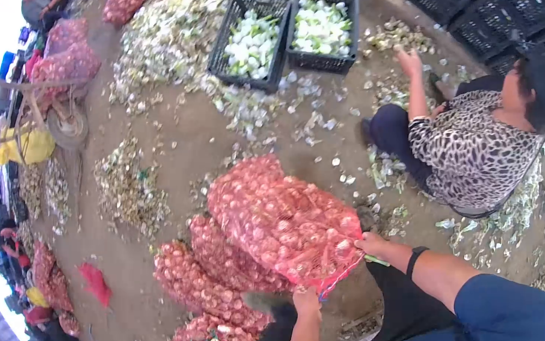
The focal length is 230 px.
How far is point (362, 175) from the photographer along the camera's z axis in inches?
42.67

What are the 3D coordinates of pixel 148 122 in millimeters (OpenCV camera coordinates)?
(-756, -272, 1220)

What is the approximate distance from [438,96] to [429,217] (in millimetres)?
687

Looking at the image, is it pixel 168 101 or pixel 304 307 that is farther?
pixel 168 101

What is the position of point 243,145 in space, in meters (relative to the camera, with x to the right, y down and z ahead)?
(-0.146, -0.124, 1.146)

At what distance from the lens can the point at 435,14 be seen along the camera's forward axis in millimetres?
792

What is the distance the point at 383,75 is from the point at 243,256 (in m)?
1.151

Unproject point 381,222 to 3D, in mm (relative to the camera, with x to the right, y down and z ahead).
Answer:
(560, 284, 1086)

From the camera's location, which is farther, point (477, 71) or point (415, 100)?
point (477, 71)

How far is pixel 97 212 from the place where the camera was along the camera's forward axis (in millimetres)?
1276

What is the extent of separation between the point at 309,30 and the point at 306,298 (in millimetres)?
1035

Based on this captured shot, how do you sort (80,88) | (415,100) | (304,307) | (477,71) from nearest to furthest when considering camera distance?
(304,307) < (415,100) < (477,71) < (80,88)

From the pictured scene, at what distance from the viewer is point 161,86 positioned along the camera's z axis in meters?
1.189

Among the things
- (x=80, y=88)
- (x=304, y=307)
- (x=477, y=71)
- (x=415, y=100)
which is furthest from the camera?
(x=80, y=88)

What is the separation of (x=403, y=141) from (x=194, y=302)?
1.167 m

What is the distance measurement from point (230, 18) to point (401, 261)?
1.188m

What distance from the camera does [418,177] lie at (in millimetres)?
763

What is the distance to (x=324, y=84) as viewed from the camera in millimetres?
1060

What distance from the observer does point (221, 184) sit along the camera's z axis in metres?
0.977

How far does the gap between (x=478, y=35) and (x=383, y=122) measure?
881 millimetres

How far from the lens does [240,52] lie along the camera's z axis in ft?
3.254

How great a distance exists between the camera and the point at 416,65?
1.879 ft

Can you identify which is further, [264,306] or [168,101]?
[168,101]
